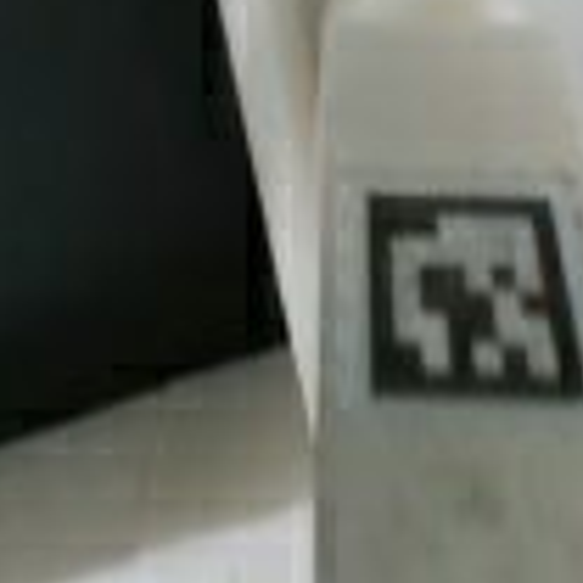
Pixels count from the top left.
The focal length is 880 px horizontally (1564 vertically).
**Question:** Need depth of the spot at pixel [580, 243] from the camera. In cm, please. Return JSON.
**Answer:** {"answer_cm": 9.2}

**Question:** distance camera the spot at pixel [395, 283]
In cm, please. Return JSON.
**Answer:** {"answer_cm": 8.9}

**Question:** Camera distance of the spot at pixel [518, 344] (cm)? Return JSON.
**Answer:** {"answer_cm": 8.4}

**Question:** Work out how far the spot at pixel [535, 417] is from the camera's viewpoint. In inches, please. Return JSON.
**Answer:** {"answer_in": 3.1}

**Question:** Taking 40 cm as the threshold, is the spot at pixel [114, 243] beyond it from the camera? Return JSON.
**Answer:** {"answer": false}

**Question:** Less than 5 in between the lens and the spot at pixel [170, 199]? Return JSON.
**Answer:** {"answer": false}

